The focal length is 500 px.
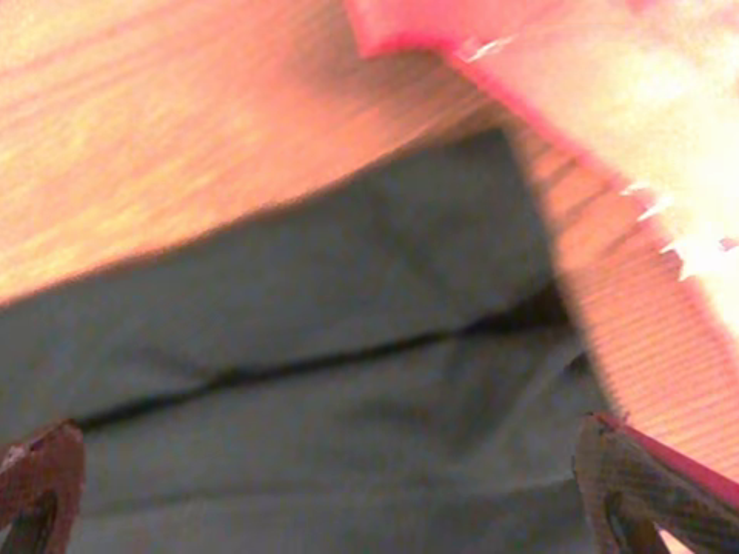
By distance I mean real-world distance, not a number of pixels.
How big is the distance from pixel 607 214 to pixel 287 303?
166 millimetres

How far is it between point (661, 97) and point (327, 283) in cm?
17.7

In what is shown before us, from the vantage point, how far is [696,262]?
23.7 cm

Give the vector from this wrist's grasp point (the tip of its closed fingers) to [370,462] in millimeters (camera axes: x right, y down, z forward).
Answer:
(9, 63, 168)

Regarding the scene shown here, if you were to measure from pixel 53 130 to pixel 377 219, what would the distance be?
20.3 centimetres

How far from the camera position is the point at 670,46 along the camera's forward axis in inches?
9.13

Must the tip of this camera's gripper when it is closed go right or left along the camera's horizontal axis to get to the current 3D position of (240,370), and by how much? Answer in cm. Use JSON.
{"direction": "left", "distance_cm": 6.2}

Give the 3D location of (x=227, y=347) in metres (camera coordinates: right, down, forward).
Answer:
(-0.079, 0.039, 0.271)

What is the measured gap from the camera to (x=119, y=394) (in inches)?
10.92

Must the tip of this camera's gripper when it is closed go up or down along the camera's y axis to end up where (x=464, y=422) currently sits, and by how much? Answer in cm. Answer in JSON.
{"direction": "down", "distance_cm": 3.9}

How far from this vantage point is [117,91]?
27.7 centimetres

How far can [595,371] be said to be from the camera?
0.252 m

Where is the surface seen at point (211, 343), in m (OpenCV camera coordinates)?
(-0.088, 0.037, 0.272)

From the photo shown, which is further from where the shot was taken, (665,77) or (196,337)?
(196,337)

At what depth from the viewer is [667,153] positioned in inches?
9.30

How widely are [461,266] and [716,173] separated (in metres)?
0.117

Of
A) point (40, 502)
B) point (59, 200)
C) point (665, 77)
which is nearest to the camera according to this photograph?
point (40, 502)

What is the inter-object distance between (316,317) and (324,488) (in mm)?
91

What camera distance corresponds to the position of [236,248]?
27.0 centimetres

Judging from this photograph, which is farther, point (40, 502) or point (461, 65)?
point (461, 65)

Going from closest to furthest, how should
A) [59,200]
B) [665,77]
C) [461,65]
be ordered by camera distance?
[665,77] < [461,65] < [59,200]

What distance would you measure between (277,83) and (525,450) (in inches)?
9.04

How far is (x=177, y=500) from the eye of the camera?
0.274 meters

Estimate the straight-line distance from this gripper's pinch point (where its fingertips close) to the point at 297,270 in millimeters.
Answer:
179

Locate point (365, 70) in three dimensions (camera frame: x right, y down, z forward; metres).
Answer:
(-0.003, -0.109, 0.262)

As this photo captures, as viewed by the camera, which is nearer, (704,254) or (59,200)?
(704,254)

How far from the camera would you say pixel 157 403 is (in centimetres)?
27.5
